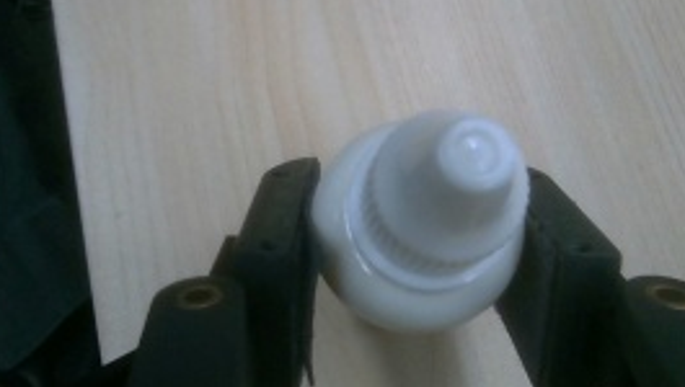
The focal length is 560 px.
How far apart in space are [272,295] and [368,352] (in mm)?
58

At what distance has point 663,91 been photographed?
13.8 cm

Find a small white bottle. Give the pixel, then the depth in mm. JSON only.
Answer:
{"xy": [427, 225], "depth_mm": 73}

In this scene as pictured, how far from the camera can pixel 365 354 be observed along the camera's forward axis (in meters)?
0.127

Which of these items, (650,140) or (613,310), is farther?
(650,140)

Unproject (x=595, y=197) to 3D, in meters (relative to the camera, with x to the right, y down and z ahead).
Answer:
(0.060, 0.001, 0.133)

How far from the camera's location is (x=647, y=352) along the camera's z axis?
6.2 cm

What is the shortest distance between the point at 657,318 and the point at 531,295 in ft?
0.063

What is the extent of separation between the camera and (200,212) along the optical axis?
132 millimetres

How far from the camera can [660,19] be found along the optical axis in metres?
0.141

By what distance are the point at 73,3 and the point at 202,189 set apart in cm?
6.0

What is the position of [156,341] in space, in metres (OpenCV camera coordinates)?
(-0.020, 0.016, 0.062)

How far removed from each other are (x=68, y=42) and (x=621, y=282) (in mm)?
134

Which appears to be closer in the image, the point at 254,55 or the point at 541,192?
the point at 541,192

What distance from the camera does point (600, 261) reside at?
0.240 ft

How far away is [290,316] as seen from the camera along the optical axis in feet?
0.246

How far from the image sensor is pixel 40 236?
0.646 feet

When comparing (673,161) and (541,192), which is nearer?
(541,192)
